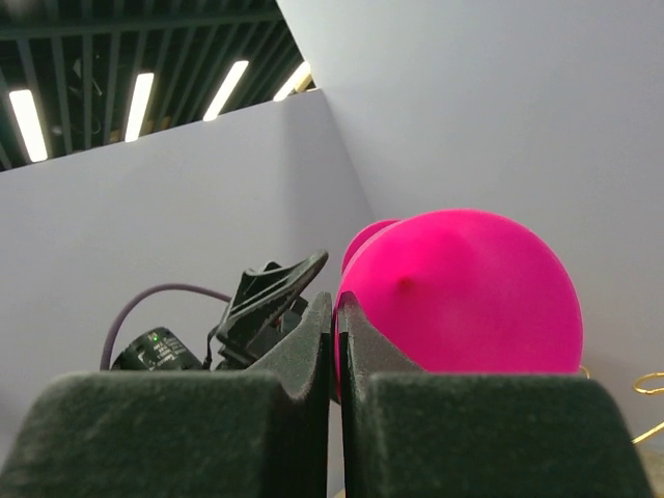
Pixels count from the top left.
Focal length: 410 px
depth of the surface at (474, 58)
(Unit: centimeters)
71.0cm.
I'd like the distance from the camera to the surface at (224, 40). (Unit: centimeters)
279.9cm.
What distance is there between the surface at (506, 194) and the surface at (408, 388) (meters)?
0.807m.
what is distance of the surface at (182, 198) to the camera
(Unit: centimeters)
92.1cm.
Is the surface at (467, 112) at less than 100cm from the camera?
Yes.
